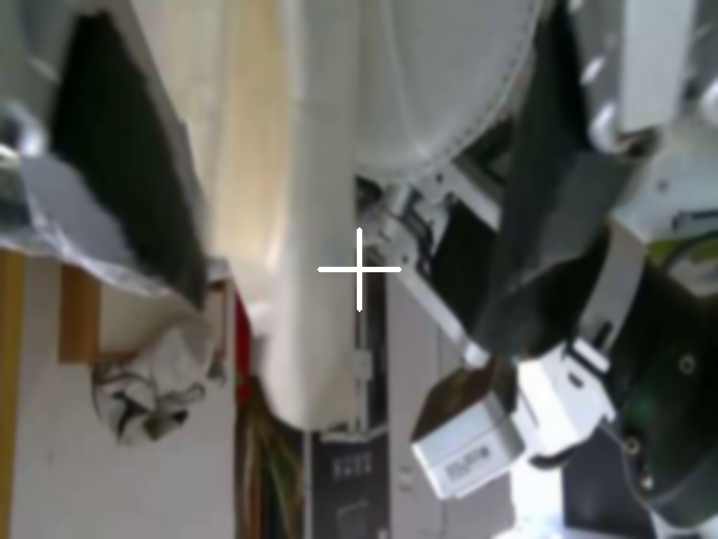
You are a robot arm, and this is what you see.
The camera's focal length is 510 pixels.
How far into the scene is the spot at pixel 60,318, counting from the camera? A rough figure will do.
1.7 m
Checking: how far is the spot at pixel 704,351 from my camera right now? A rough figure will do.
0.2 m
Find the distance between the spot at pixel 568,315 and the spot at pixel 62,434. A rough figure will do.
2.0 m
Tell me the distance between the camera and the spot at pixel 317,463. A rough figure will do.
2.9 m
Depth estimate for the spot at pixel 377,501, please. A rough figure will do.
3.2 m
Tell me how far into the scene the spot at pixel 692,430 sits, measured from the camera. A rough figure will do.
0.2 m
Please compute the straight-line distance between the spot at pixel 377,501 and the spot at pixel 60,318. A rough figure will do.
2.1 m
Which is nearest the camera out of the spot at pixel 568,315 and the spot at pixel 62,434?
the spot at pixel 568,315
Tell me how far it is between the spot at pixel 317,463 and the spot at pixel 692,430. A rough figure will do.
2.9 m
